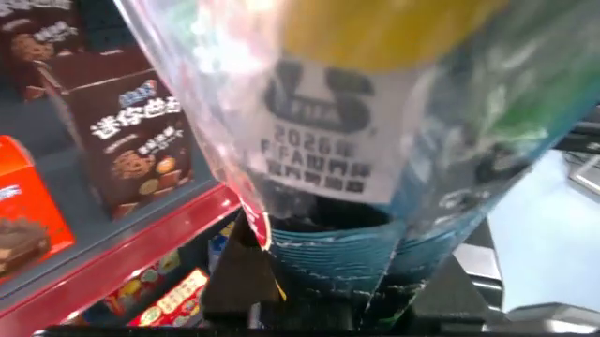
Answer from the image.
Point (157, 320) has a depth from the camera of 52 centimeters.
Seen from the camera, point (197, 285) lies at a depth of 57 centimeters.
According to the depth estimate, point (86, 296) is 26 centimeters from the camera.
